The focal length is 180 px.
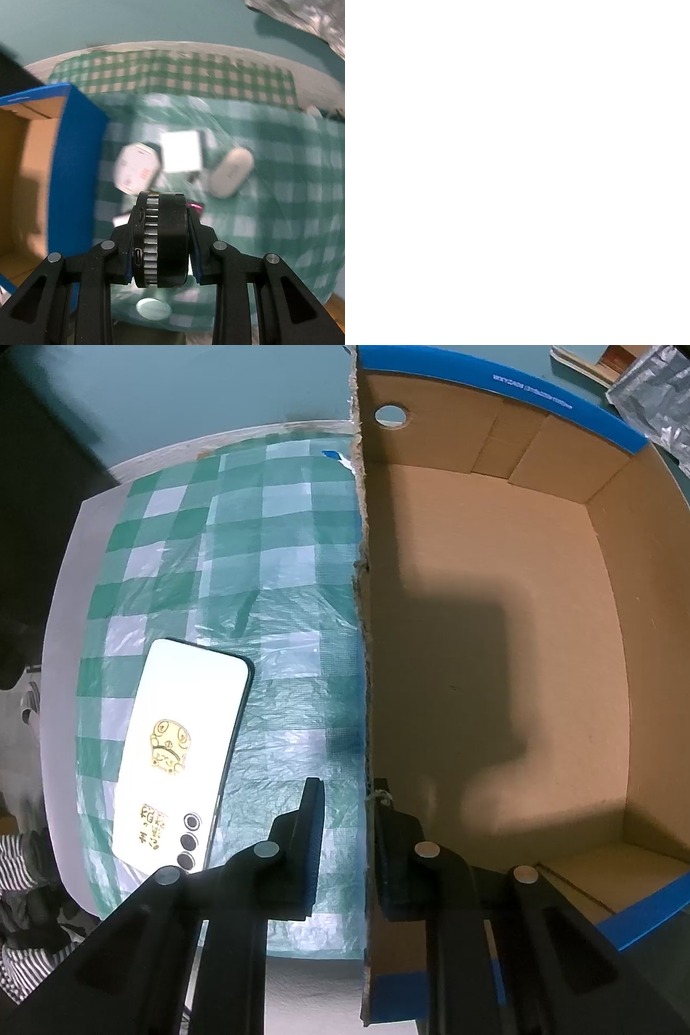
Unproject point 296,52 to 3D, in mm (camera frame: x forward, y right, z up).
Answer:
(463, 508, 471)

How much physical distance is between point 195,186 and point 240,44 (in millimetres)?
634

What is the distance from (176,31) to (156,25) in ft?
0.26

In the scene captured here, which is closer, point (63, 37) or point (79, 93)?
point (79, 93)

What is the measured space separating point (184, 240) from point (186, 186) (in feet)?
0.55

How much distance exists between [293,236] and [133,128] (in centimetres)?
30.5

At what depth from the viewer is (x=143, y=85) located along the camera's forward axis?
609 millimetres

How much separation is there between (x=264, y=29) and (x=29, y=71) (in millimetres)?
1243

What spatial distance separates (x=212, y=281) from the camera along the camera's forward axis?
0.06m

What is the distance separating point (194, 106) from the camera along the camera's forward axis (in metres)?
0.25

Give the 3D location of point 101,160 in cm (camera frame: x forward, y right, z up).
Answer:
(25.7, -10.7, 1.7)

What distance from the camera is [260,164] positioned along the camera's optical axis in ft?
0.79

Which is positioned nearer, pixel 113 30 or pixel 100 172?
pixel 100 172

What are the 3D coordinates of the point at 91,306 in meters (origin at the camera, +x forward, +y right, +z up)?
(0.041, -0.025, -0.043)

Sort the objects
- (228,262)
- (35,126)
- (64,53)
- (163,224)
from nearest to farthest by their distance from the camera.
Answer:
(228,262) < (163,224) < (35,126) < (64,53)

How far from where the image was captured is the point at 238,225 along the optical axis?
0.24 meters

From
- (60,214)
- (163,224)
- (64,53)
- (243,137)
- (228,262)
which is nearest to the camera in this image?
(228,262)

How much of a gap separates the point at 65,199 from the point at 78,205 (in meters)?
0.03

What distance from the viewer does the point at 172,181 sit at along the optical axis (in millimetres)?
248

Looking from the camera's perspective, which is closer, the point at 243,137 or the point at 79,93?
the point at 79,93

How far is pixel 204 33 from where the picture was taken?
506 millimetres

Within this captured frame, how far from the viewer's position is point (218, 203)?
0.24m

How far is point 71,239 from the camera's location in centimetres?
18.7
